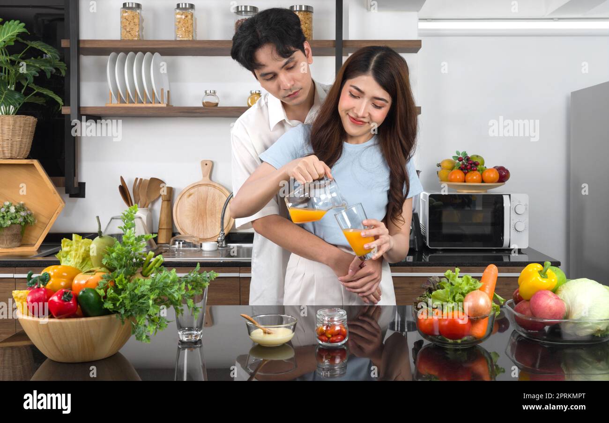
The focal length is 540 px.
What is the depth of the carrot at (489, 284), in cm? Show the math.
Opposite edges: (495, 265), (488, 296)
Real size ≈ 7.7 cm
Apparent size = sqrt((495 - 488)^2 + (296 - 265)^2) = 32 px
Distance from the camera = focal length * real size / apparent size = 540 * 7.7 / 32 = 129.9 cm
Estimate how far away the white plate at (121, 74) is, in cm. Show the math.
Opposite edges: (121, 52), (123, 102)
Real size ≈ 28.9 cm
Apparent size = sqrt((123 - 121)^2 + (102 - 52)^2) = 50 px
Distance from the camera = focal length * real size / apparent size = 540 * 28.9 / 50 = 312.1 cm
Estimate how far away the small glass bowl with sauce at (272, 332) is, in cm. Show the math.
Opposite edges: (245, 323), (296, 323)
Real size ≈ 11.9 cm
Apparent size = 296 - 245 = 51 px
Distance from the camera = focal length * real size / apparent size = 540 * 11.9 / 51 = 126.0 cm
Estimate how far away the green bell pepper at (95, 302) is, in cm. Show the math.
Opposite edges: (84, 288), (99, 316)
Real size ≈ 6.5 cm
Apparent size = sqrt((99 - 84)^2 + (316 - 288)^2) = 32 px
Distance from the camera = focal length * real size / apparent size = 540 * 6.5 / 32 = 109.7 cm
